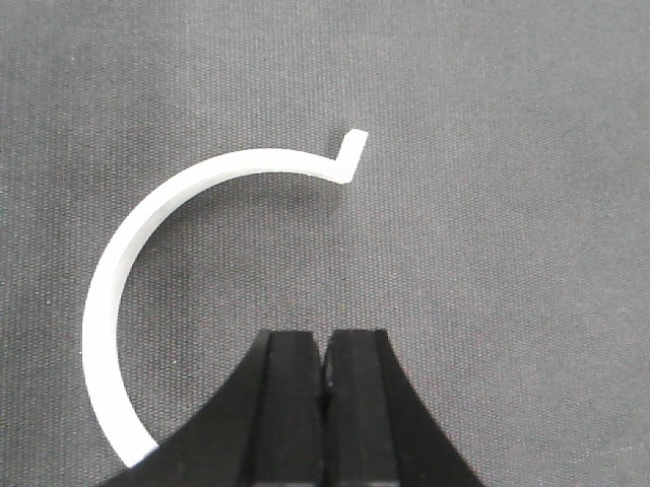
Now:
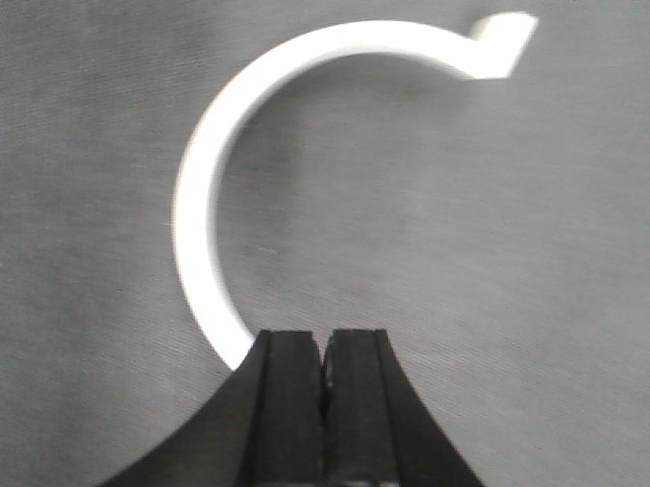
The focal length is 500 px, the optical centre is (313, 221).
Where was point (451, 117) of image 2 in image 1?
[324, 218]
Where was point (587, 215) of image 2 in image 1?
[459, 285]
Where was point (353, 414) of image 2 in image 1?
on the gripper
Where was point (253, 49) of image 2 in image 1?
[144, 185]
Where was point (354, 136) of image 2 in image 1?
[243, 245]
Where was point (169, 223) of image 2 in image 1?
[77, 350]
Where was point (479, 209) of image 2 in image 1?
[364, 293]
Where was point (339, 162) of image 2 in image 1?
[233, 270]
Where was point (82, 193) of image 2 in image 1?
out of view
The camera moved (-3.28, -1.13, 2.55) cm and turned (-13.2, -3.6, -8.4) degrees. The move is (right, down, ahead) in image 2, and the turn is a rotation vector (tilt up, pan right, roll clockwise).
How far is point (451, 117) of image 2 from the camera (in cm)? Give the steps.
Match in image 1: (324, 218)
Lens distortion: small
Corrected for the turn = (324, 218) rotated by (13.2, 3.6, 8.4) degrees = (365, 105)
Disparity in x = 365 - 451 = -86 px
Pixels from centre = 365 - 313 = 52 px
Depth = (focal length * move right - pixels from centre * move ahead) / disparity = (500 * (-3.28) - 52 * 2.55) / (-86) = (-1640 - 132.6) / (-86) = -1772.6 / (-86) = 20.6 cm
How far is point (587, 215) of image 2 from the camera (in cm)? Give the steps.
Match in image 1: (459, 285)
Lens distortion: small
Corrected for the turn = (459, 285) rotated by (13.2, 3.6, 8.4) degrees = (490, 193)
Disparity in x = 490 - 587 = -97 px
Pixels from centre = 490 - 313 = 177 px
Depth = (focal length * move right - pixels from centre * move ahead) / disparity = (500 * (-3.28) - 177 * 2.55) / (-97) = (-1640 - 451.35) / (-97) = -2091.35 / (-97) = 21.6 cm
